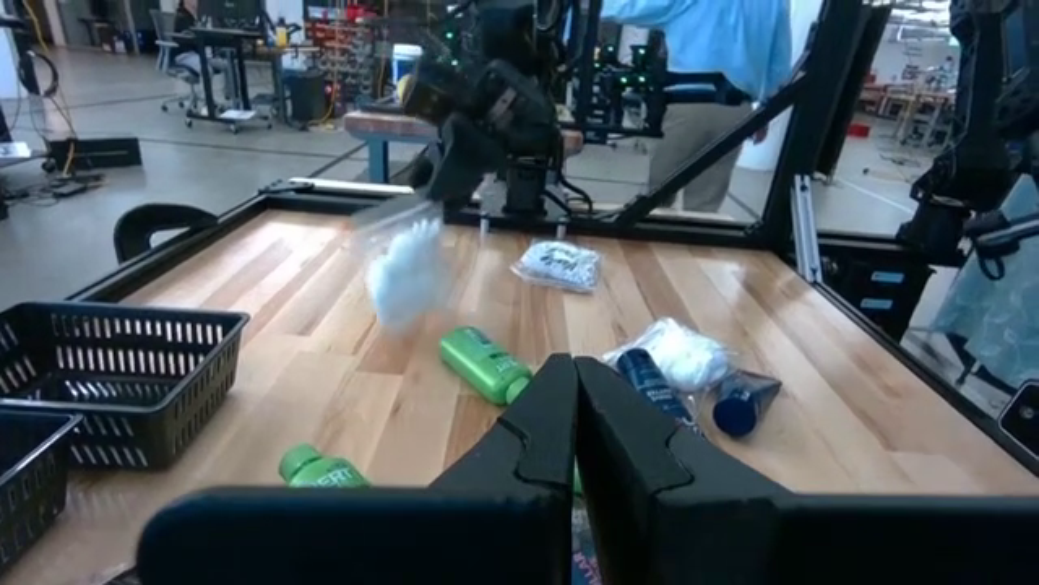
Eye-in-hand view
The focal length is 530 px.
Question: What does the white packet located at (557,265) measure across?
A: 62 mm
B: 89 mm
Answer: B: 89 mm

Question: Need depth of the black basket located at (127,366) from the camera.
A: 726 mm
B: 518 mm
C: 370 mm
D: 1017 mm
Answer: C: 370 mm

Question: How far is the green bottle located at (309,470) located from the black basket located at (127,366)?
A: 386 mm
B: 192 mm
C: 48 mm
D: 96 mm
Answer: B: 192 mm

